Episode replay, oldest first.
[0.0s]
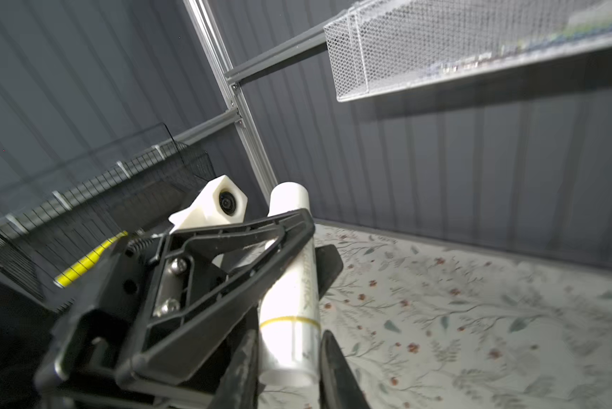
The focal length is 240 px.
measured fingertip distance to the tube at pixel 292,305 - 1.6 centimetres.
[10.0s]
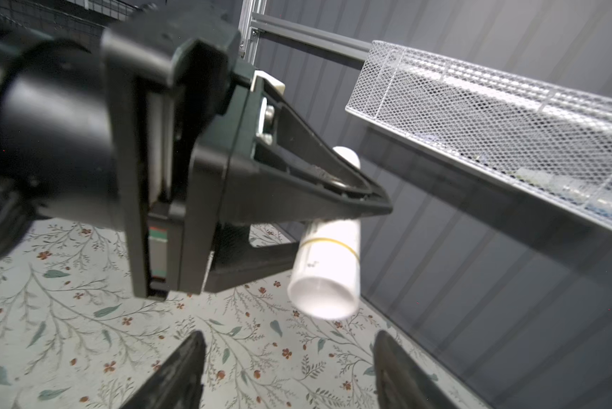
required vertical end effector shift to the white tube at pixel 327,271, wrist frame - Up: 3.4 centimetres.
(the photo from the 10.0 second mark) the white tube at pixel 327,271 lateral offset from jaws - Right: 1.3 centimetres.
